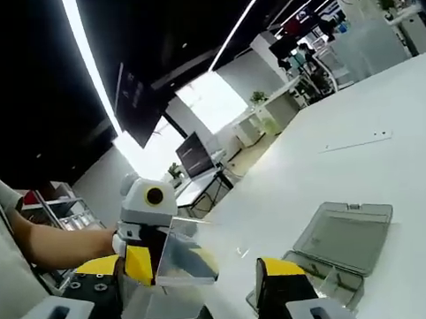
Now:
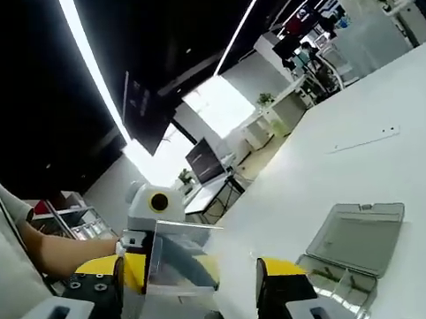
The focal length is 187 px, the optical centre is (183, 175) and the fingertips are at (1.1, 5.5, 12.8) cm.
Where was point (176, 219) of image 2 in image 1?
[170, 213]
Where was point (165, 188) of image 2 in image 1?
[158, 182]
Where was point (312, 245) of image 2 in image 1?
[299, 241]
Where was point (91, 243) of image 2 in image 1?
[79, 233]
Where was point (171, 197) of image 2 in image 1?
[166, 192]
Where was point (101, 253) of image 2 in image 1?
[90, 244]
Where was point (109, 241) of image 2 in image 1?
[98, 232]
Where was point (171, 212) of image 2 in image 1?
[165, 206]
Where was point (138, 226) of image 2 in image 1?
[132, 219]
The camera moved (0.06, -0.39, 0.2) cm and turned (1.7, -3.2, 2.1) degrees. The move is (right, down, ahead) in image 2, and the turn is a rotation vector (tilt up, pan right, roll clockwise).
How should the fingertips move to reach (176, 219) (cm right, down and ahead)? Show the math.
In image 1: (170, 213)
Lens distortion: small
With the camera's turn undone = (170, 213) rotated by (-1.7, 3.2, -2.1) degrees = (182, 219)
Shift in x = 182 - 176 = 6 px, too small to triangulate
Depth ≈ 24.1 cm
Right of the camera ≈ -1.0 cm
Down from the camera ≈ 5.8 cm
From the fingertips = (right, down, depth) - fingertips = (-1.0, 5.8, 24.1) - (1.1, 5.5, 12.8) = (-2.1, 0.3, 11.3) cm
Between the fingers? no
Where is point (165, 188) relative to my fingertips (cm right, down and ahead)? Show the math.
In image 1: (158, 182)
Lens distortion: small
With the camera's turn undone = (158, 182) rotated by (-1.7, 3.2, -2.1) degrees = (169, 188)
Shift in x = 169 - 165 = 4 px, too small to triangulate
Depth ≈ 24.7 cm
Right of the camera = (x - centre x) * depth / focal length = (165 - 183) * 24.7 / 187 = -2.4 cm
Down from the camera = (y - centre y) * depth / focal length = (188 - 175) * 24.7 / 187 = 1.7 cm
From the fingertips = (right, down, depth) - fingertips = (-2.4, 1.7, 24.7) - (1.1, 5.5, 12.8) = (-3.5, -3.8, 11.9) cm
Between the fingers? no
